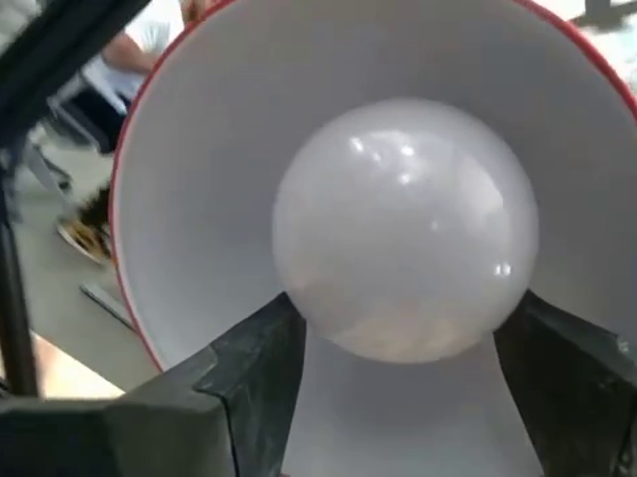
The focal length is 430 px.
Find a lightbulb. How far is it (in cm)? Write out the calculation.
Position in the image: (405, 237)
Endpoints: (274, 231), (536, 231)
Size in pixels = 536 - 274 = 262 px
Real size ≈ 5.4 cm
Distance = focal length * real size / size in pixels = 430 * 5.4 / 262 = 8.9 cm
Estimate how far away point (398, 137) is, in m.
0.084
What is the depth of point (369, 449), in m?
0.114
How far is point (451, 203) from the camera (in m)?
0.080
